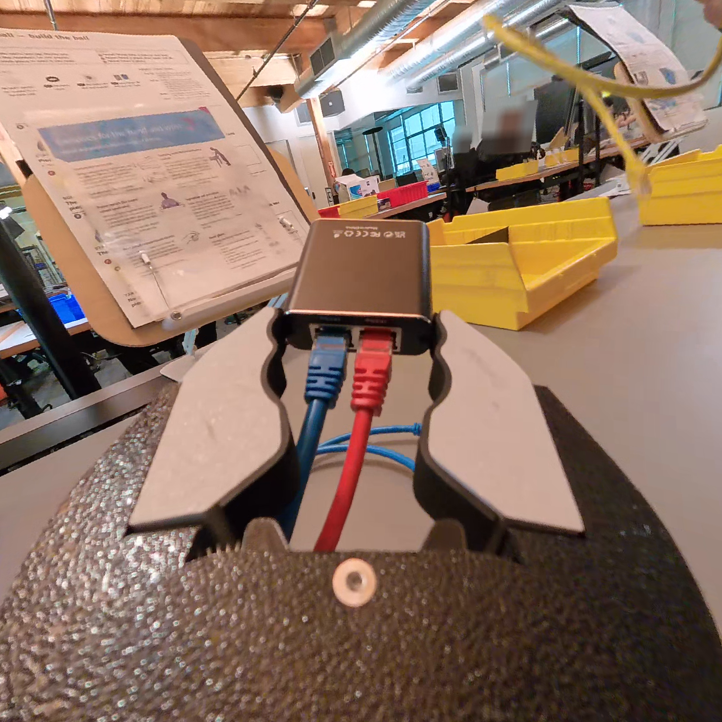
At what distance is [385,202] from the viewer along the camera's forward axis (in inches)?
89.46

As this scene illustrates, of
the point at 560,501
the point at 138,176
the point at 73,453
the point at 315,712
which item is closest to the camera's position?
the point at 315,712

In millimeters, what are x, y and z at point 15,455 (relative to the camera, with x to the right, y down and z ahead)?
(-415, 111, 423)

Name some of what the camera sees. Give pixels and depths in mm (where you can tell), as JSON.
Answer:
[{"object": "grey counter", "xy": [618, 376], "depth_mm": 282}, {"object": "stand", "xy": [129, 158], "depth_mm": 430}, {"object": "black switch", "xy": [360, 272], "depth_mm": 129}, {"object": "blue cord", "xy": [324, 372]}, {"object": "red cord", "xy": [371, 376]}, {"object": "yellow bins", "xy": [523, 267]}]

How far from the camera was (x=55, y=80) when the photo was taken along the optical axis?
42.0 cm

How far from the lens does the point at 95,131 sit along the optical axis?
42.0 cm

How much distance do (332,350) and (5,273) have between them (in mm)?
830

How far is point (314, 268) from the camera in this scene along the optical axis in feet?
0.428

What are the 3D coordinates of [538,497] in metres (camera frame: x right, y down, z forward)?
(0.032, 0.025, 0.066)

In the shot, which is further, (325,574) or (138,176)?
(138,176)

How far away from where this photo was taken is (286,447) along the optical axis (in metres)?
0.074

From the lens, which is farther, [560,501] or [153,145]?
[153,145]

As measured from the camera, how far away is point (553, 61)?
26.7cm

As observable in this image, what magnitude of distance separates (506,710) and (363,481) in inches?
8.43

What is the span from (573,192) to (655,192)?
376.4cm

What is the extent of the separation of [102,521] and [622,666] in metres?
0.077

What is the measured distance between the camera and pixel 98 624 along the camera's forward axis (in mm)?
50

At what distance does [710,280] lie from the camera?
389 mm
